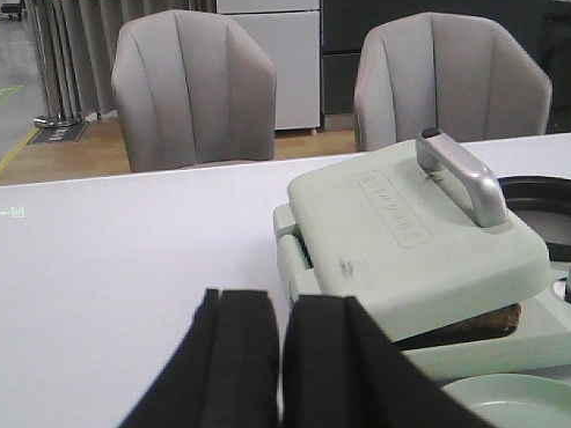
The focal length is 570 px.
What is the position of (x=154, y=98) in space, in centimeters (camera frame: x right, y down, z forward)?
(-38.6, -34.0, 167.3)

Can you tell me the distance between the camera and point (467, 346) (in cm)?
42.0

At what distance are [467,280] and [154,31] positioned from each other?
58.60 inches

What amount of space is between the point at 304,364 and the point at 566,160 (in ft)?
3.071

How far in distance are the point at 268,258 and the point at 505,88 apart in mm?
975

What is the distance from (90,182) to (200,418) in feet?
2.901

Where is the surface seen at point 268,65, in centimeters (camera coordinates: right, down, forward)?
(-5.2, -44.4, 168.5)

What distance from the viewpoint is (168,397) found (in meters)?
0.080

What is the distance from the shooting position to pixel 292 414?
3.34 inches

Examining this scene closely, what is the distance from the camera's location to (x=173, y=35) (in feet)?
5.576

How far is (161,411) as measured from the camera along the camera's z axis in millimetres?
77

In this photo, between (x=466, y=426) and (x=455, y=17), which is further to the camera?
(x=455, y=17)

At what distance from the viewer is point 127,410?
0.456 meters

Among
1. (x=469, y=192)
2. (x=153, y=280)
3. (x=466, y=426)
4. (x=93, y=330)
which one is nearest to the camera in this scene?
(x=466, y=426)

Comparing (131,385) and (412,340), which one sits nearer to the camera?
(412,340)

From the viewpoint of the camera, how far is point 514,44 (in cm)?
136.5

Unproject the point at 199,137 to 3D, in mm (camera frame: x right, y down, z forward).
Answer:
(-271, -244, 1792)

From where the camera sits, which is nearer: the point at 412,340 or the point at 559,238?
the point at 412,340

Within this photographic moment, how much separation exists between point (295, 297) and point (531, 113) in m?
1.108

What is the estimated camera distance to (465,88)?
1.425 metres

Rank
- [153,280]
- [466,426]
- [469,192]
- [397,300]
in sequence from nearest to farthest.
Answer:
[466,426] < [397,300] < [469,192] < [153,280]

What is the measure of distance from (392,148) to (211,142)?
1257 mm

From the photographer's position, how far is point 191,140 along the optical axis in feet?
5.843
